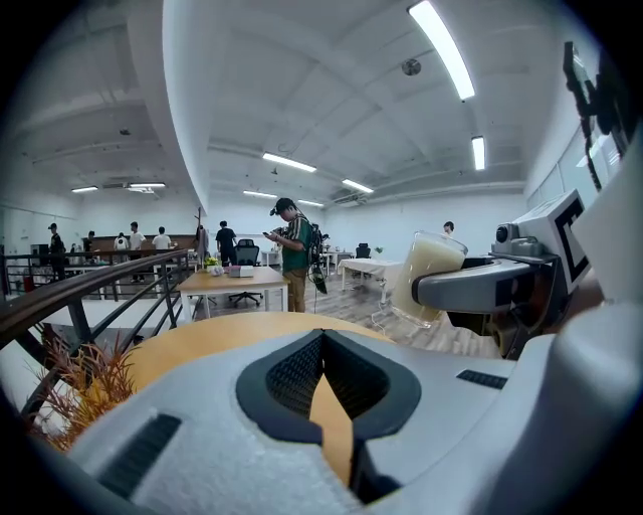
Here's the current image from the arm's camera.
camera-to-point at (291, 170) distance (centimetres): 461
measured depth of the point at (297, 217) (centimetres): 154
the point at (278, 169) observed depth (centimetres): 448
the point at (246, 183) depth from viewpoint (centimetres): 500
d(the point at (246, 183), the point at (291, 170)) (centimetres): 185
